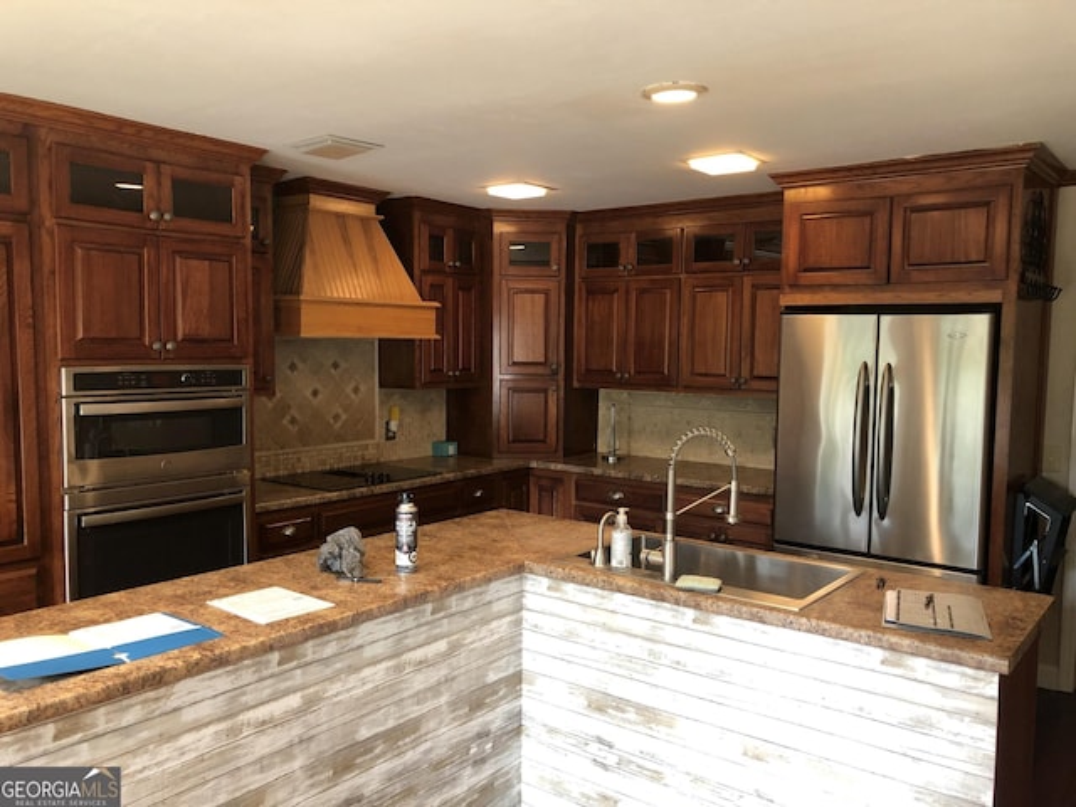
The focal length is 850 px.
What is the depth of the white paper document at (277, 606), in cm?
225.4
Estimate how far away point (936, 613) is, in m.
2.271
